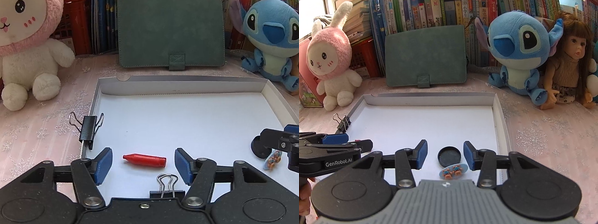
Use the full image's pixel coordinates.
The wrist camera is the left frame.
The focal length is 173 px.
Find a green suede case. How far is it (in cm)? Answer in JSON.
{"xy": [169, 31], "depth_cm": 29.5}
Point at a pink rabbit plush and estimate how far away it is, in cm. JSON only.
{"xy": [18, 33], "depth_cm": 17.7}
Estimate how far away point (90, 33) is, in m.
0.334
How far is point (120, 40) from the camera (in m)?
0.293
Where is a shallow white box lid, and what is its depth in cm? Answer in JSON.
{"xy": [183, 83], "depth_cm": 25.7}
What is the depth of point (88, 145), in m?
0.175
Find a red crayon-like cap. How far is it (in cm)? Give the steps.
Pixel: (144, 160)
Edges: (122, 158), (166, 163)
Size in the image = √((166 - 122)² + (163 - 158)²) = 44 px
True size ≈ 4.6 cm
Distance from the camera = focal length × true size / size in the image = 173 × 4.6 / 44 = 18.1 cm
